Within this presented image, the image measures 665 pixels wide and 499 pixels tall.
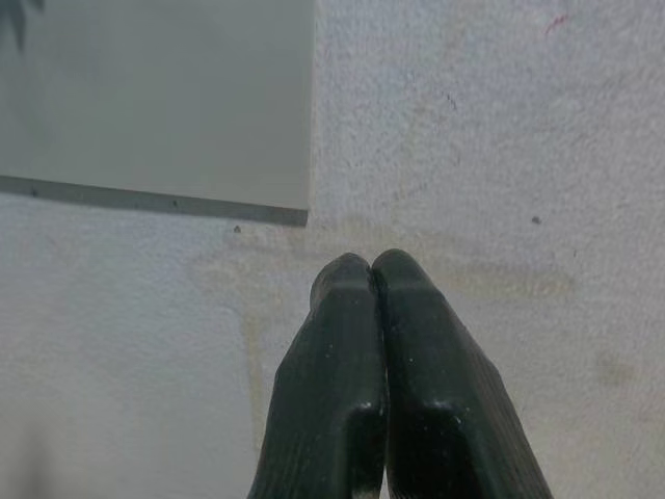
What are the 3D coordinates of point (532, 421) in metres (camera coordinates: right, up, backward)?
(0.100, -0.087, -0.207)

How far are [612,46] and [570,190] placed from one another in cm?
4.8

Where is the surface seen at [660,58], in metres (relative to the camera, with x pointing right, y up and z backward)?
(0.105, 0.059, -0.134)

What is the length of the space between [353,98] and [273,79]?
0.031 metres

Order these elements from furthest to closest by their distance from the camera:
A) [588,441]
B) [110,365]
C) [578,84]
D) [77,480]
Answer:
[77,480] → [110,365] → [588,441] → [578,84]

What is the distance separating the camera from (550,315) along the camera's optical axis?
0.180 metres

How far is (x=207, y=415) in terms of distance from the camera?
0.832ft

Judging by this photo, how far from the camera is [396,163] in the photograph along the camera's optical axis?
16.5 cm

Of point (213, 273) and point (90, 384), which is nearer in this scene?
point (213, 273)

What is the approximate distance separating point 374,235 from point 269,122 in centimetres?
6.3

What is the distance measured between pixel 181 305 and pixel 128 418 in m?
0.108

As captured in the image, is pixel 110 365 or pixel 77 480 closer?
pixel 110 365

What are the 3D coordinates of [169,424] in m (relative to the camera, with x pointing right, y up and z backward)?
(-0.101, -0.113, -0.265)

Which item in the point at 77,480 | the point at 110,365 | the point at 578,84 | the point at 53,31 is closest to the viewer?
the point at 578,84

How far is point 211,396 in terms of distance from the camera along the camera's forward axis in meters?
0.246

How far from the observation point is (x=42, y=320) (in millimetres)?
248

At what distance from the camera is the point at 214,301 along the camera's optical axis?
0.215 meters

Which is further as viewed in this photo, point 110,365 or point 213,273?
point 110,365

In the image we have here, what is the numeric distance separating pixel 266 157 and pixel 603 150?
4.92 inches

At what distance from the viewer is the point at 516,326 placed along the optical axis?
7.30 inches

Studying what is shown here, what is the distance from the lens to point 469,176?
6.34 inches

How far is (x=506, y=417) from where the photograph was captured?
59 millimetres
